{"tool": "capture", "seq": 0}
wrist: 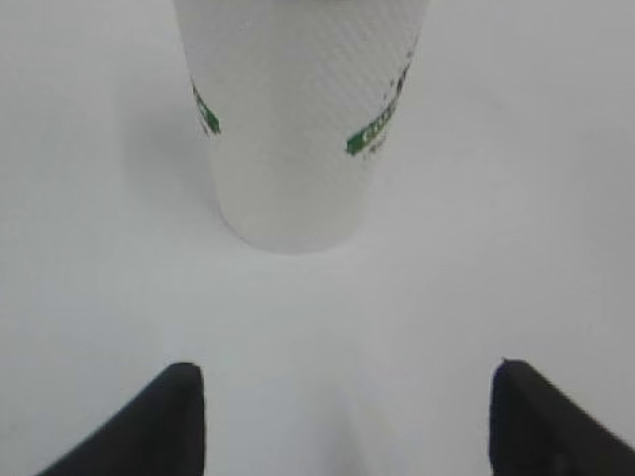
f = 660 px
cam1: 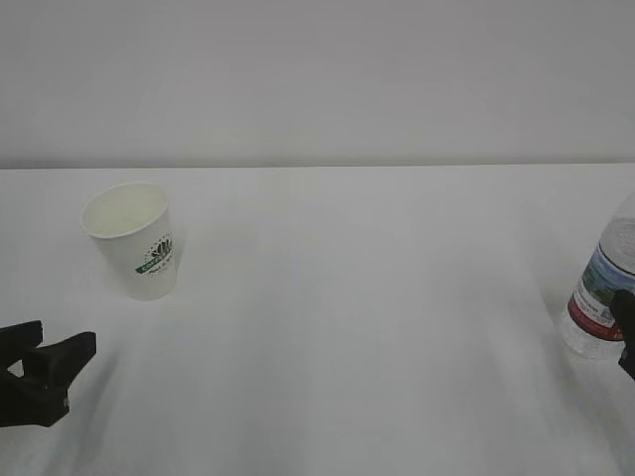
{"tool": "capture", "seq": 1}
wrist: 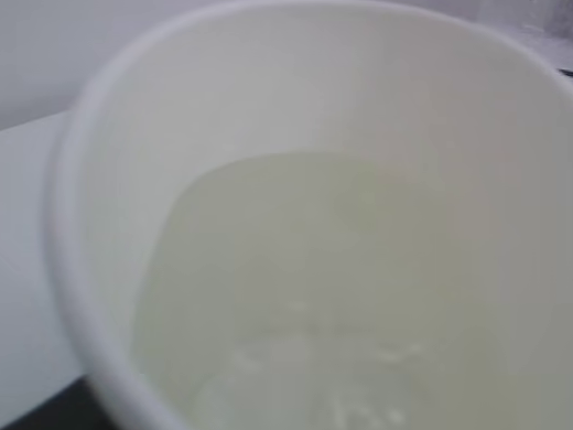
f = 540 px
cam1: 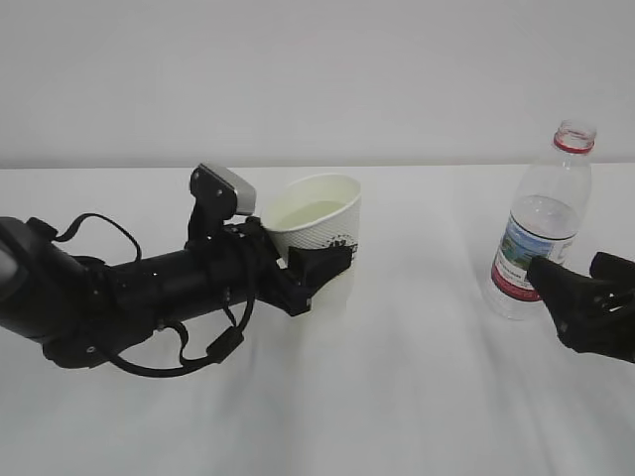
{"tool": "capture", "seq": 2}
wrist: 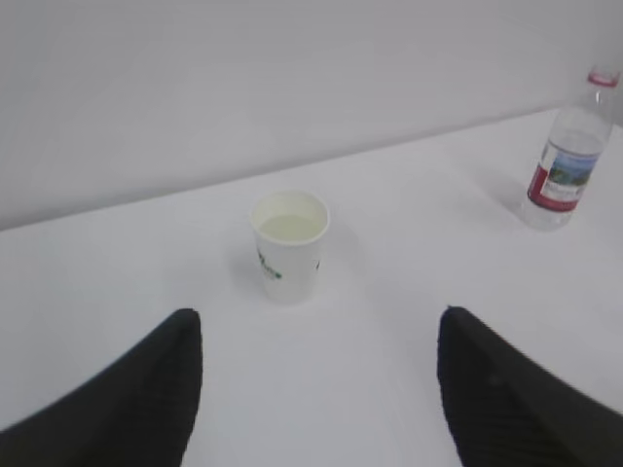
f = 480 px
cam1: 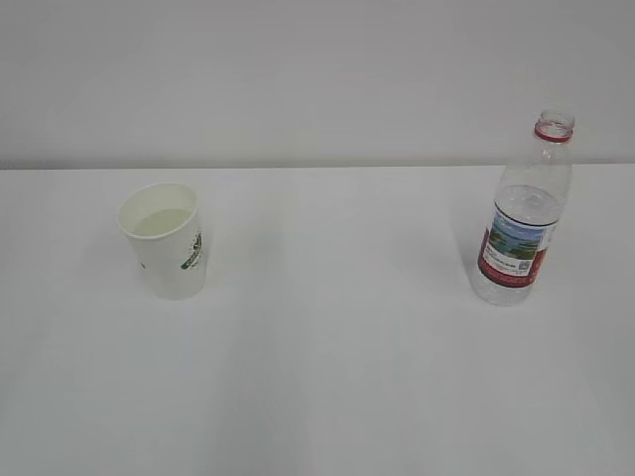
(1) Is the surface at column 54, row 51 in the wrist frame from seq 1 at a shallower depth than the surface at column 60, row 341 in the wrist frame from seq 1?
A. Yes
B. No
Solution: B.
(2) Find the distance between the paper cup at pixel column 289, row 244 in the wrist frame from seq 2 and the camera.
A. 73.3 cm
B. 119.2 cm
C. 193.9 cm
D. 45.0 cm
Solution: D.
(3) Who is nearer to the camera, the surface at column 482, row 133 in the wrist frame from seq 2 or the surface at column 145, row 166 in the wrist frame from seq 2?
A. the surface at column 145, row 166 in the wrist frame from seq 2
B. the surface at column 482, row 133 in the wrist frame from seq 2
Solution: A.
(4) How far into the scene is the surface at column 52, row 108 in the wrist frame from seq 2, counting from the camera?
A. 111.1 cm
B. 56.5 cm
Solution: B.
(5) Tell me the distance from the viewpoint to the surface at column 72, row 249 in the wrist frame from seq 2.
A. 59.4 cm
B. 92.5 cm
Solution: A.
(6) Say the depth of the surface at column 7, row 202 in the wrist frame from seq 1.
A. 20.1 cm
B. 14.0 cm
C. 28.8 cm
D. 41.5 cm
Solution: C.
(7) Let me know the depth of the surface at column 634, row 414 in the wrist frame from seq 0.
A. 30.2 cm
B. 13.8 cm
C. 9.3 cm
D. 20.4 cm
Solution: D.
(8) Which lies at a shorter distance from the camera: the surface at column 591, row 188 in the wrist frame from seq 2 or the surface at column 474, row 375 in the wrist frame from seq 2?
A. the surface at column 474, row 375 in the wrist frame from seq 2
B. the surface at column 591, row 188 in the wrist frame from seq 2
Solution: A.
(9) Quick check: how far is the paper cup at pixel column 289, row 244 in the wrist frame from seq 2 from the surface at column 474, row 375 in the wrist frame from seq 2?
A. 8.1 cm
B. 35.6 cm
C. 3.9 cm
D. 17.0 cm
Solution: B.
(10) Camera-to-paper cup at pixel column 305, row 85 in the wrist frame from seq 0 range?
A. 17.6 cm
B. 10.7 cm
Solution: A.
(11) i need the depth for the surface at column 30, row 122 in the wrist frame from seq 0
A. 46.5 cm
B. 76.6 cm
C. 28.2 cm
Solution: C.
